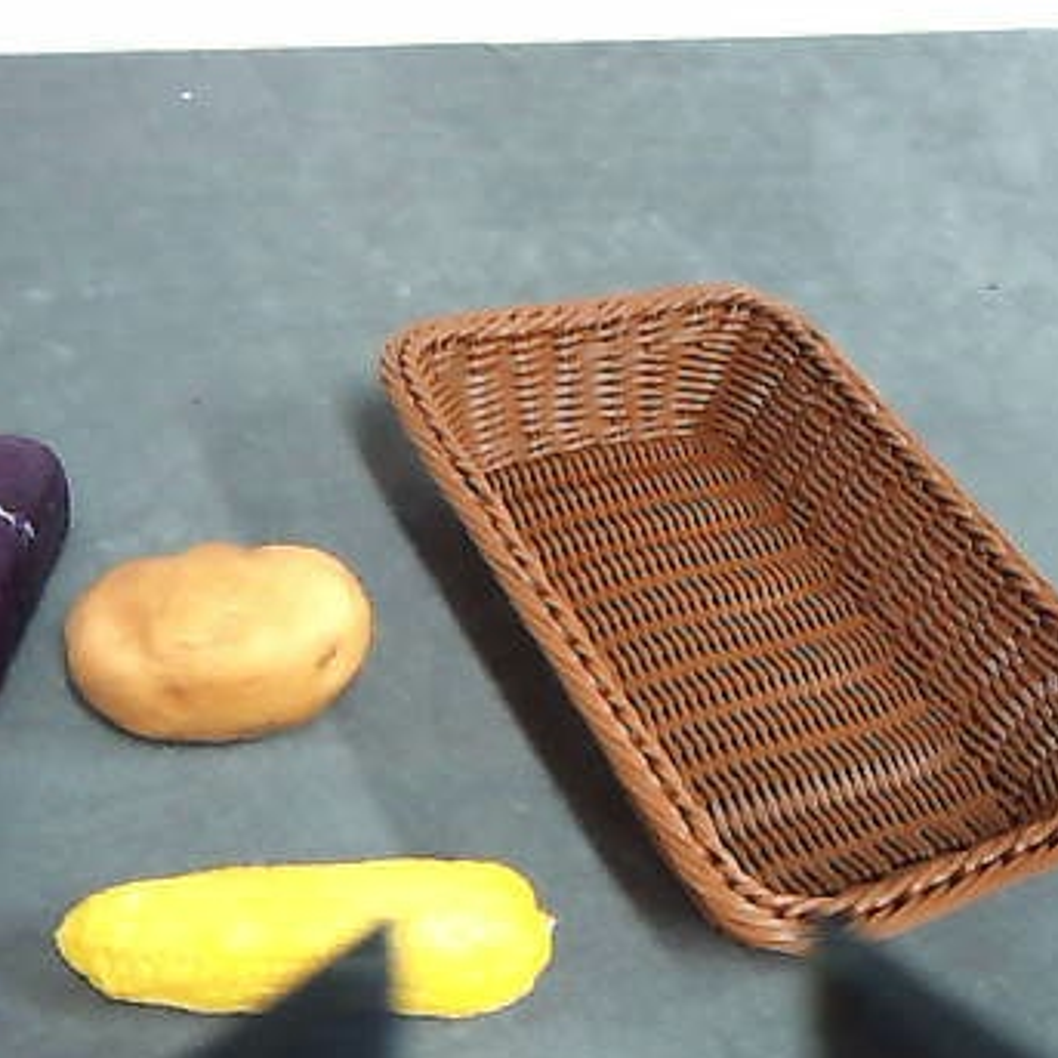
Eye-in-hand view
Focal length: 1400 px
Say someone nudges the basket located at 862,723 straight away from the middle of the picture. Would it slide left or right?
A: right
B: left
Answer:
A
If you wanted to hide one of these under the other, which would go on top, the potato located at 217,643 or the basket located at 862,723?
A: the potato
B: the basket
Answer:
B
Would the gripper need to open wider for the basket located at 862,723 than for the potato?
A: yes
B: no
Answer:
A
